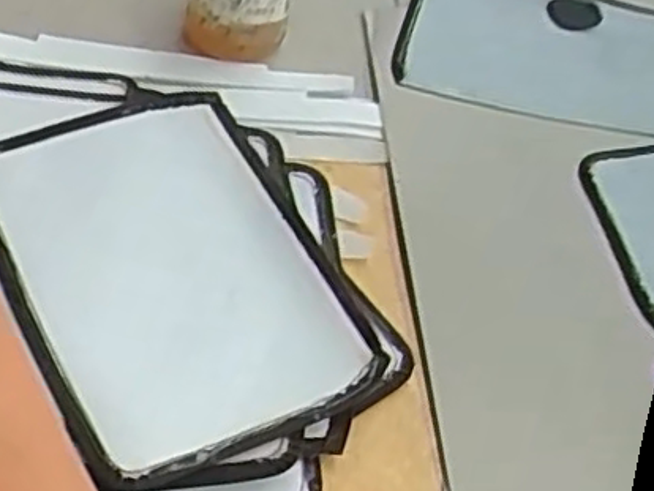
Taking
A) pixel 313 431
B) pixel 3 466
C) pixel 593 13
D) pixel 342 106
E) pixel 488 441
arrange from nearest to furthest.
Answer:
pixel 3 466 < pixel 313 431 < pixel 488 441 < pixel 342 106 < pixel 593 13

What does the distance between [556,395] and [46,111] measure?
12.57 inches

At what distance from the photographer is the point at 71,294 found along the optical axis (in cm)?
47.5

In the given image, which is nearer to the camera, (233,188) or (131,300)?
(131,300)

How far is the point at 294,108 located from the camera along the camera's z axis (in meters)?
0.598

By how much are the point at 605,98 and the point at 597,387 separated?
0.203 m

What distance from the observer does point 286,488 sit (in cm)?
44.3

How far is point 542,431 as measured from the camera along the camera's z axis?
50.1cm

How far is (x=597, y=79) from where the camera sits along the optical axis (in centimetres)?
63.3

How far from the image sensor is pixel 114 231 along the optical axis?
1.642 ft

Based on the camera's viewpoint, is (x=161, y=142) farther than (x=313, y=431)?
Yes

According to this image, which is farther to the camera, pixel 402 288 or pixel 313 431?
pixel 402 288

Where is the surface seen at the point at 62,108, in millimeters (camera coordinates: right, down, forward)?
(-149, -77, 547)

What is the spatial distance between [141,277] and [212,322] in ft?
0.150

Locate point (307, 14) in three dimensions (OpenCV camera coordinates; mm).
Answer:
(-14, -156, 666)

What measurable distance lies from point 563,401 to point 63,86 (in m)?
0.337

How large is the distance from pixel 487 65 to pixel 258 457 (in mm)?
314

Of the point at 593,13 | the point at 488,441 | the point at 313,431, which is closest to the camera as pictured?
the point at 313,431

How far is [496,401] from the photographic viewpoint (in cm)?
51.1

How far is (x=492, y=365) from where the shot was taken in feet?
1.698

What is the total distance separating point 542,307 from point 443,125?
13.9cm

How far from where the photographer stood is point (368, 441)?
469 millimetres

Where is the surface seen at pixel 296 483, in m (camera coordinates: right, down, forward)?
(-0.014, 0.110, 0.445)
